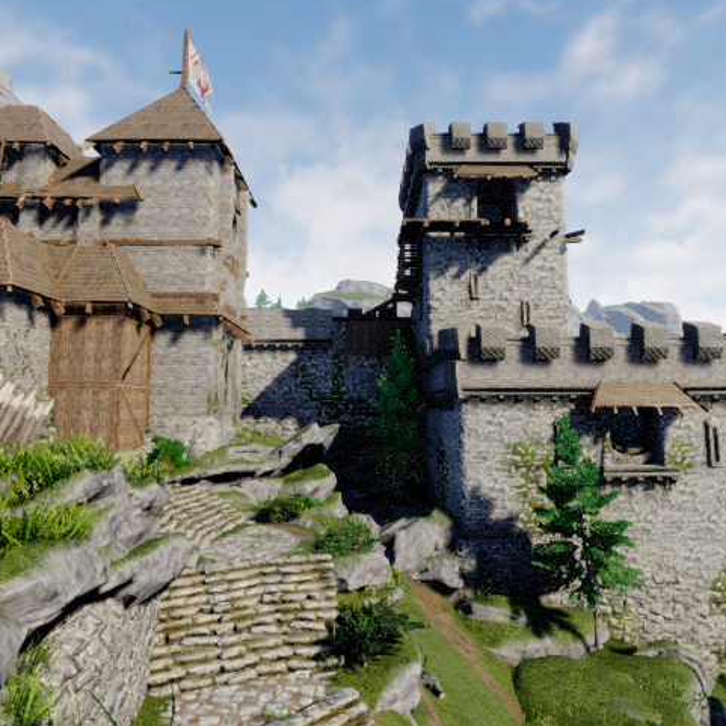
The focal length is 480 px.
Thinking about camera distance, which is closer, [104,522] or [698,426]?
[104,522]

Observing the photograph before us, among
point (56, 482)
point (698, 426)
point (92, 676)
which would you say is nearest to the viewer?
point (92, 676)

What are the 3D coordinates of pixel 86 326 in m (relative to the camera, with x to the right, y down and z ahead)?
(-12.03, -1.60, 20.98)

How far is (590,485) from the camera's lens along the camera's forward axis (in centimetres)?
2395

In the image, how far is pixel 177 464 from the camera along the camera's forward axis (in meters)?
21.4

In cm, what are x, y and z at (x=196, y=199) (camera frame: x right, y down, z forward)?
(-858, -845, 2476)

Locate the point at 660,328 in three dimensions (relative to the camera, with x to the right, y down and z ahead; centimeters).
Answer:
(1645, -195, 2671)

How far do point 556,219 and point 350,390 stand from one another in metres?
20.2

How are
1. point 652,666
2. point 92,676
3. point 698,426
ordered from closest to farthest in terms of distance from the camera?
point 92,676 → point 652,666 → point 698,426

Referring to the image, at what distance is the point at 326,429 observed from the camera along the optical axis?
3087cm

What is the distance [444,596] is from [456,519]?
13.2 feet

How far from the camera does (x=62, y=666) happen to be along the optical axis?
7.89 m

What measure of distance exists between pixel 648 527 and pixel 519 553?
7.37 metres

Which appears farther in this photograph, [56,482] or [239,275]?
[239,275]

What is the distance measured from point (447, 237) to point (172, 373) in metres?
20.4

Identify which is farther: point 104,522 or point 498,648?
point 498,648

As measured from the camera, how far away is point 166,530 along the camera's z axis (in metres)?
16.3

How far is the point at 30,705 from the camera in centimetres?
692

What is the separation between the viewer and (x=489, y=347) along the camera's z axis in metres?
26.6

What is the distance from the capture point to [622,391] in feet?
87.4

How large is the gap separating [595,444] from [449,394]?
8.60m

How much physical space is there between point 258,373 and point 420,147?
2161 cm

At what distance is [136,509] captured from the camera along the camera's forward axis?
1199cm
